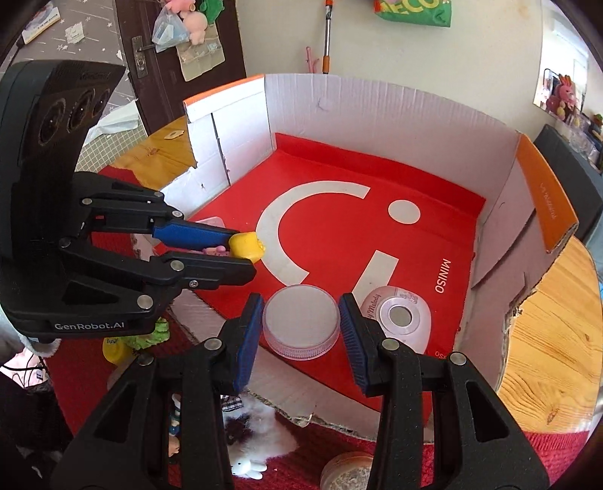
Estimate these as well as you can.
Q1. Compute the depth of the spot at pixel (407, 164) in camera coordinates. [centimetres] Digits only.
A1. 20.6

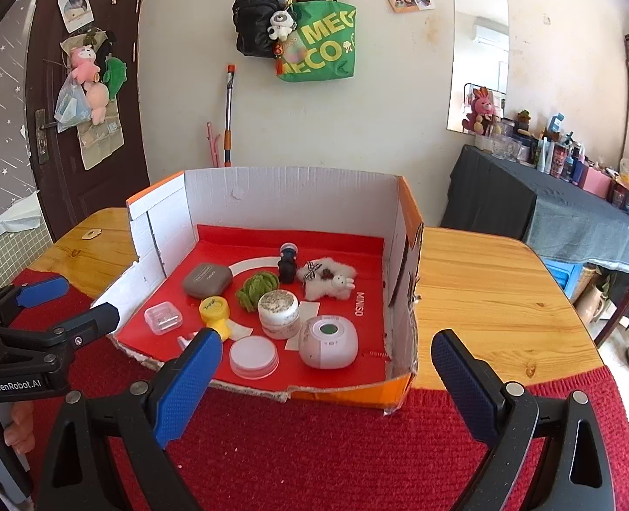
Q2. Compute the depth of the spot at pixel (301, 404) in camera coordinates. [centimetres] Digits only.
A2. 17.7

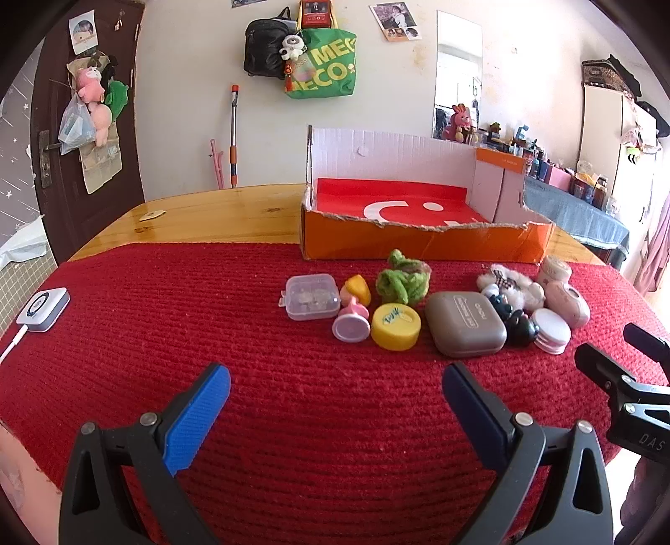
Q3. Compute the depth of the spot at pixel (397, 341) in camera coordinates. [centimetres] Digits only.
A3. 14.1

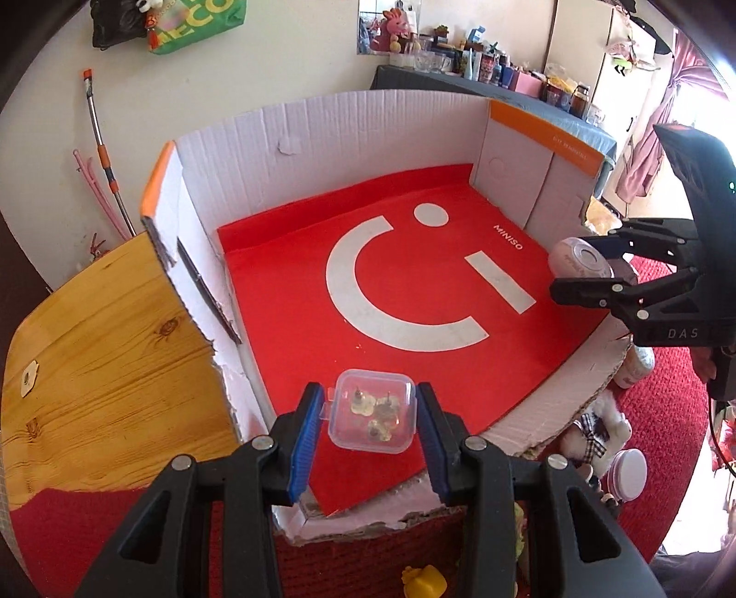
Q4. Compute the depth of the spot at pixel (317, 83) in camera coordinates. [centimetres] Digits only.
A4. 82.6

